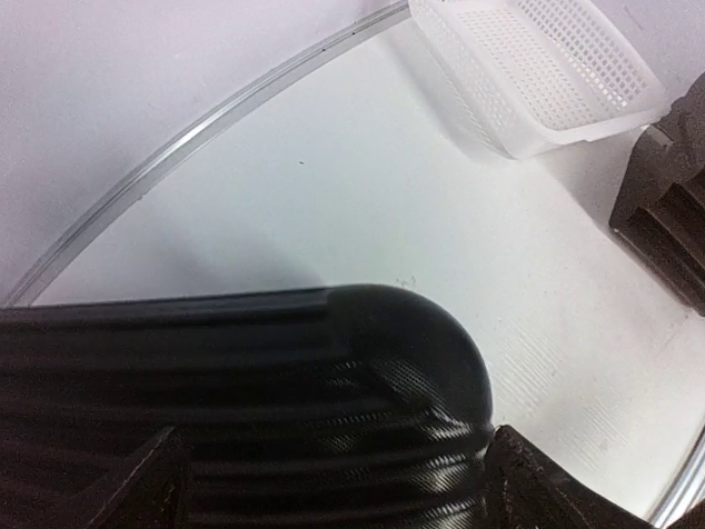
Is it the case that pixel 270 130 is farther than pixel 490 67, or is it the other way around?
pixel 270 130

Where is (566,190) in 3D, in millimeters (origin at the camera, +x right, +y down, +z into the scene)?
(254, -86, 398)

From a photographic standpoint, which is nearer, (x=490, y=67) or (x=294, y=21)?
(x=490, y=67)

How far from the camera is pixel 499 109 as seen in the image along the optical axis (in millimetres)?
359

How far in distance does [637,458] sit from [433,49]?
0.573 meters

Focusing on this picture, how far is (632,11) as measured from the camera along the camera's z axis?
14.35 inches

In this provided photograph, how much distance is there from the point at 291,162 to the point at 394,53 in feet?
0.697

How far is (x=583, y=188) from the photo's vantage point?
40.0cm

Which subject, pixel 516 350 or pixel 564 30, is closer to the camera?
pixel 516 350

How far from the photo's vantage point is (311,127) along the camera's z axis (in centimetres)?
40.7

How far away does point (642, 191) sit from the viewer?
0.336 metres

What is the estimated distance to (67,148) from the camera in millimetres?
307

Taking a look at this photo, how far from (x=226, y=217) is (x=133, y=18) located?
0.223 m

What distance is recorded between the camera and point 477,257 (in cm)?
37.2

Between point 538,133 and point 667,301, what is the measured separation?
0.949ft

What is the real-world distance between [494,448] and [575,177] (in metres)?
0.418

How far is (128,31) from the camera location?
0.263 metres

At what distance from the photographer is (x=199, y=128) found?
0.415 meters

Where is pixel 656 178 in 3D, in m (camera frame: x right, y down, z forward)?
(0.329, -0.091, 0.312)

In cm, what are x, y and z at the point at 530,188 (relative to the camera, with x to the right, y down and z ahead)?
(20.4, -8.6, 39.6)

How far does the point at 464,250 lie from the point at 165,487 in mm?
343
